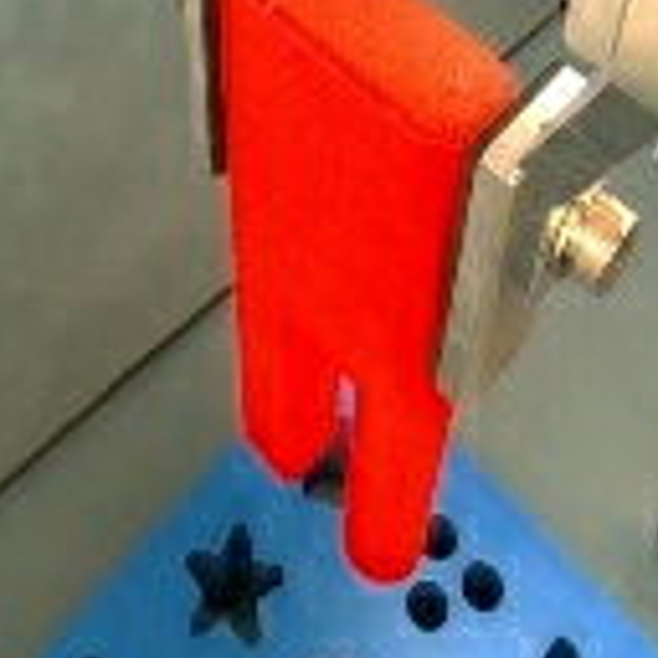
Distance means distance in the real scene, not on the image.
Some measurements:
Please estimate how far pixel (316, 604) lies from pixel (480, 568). 0.077 meters
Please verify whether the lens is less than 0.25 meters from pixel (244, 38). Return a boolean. true
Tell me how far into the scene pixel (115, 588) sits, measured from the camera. 0.351 meters
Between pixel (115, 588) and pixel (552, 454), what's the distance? 0.243 meters
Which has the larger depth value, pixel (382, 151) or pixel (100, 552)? pixel (100, 552)
